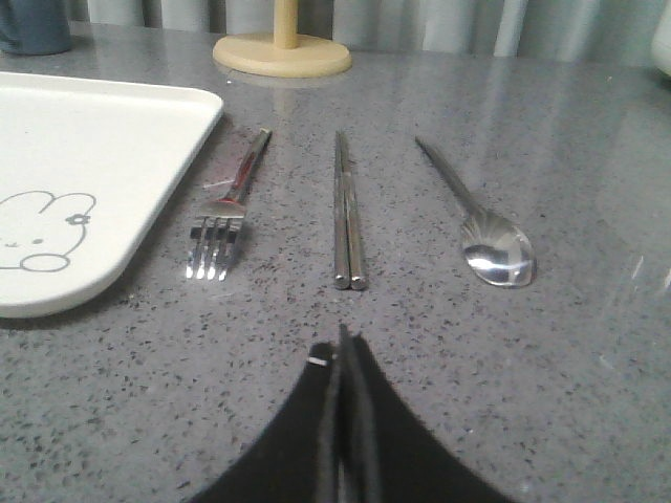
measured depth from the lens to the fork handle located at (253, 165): 13.1 inches.
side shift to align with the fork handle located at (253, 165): 2.2 inches to the left.
